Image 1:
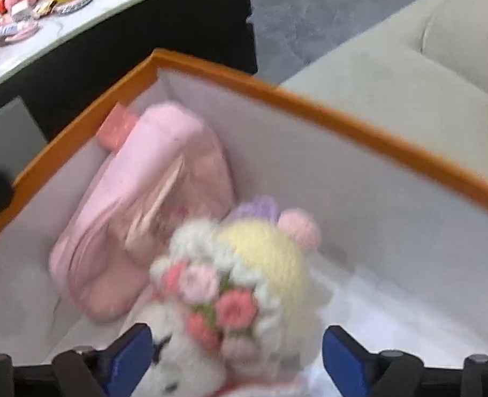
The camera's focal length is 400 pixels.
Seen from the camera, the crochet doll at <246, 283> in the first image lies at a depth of 5.4in.
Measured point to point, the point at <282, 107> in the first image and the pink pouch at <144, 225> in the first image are 3.5in apart.
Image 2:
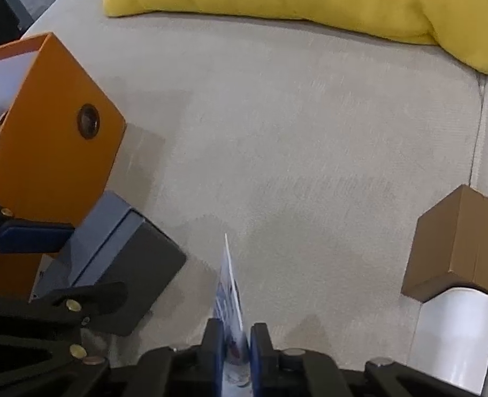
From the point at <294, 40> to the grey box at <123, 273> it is 10.3in.
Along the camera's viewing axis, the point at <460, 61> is 12.7in out.
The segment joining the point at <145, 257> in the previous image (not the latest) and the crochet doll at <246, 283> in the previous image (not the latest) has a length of 3.4in.
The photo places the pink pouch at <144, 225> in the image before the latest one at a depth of 7.8in.
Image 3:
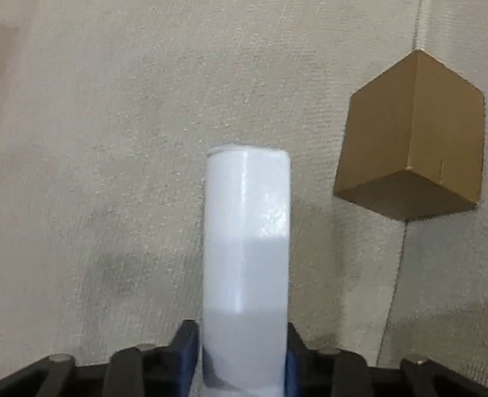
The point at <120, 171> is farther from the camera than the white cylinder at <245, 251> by 3.3in.
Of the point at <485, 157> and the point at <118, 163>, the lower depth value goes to the point at <485, 157>.
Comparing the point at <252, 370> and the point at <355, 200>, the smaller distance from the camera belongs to the point at <252, 370>.
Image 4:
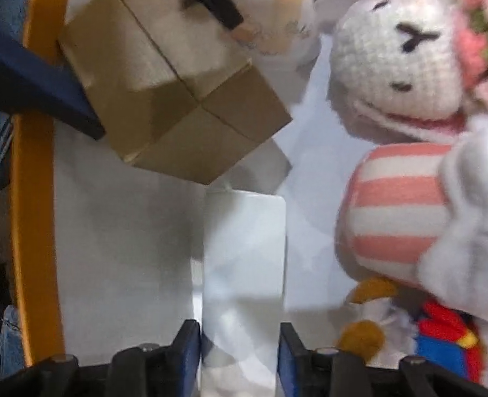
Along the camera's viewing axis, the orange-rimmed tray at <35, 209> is 5.3in out.
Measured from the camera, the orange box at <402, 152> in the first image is 5.6in away.
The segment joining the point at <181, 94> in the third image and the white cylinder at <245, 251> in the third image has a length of 4.9in.
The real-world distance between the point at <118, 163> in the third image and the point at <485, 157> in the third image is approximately 7.0in.
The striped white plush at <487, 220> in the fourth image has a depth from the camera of 4.8in.
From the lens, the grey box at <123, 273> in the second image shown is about 8.7in away.
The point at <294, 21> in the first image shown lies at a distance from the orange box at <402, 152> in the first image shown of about 47.8in.
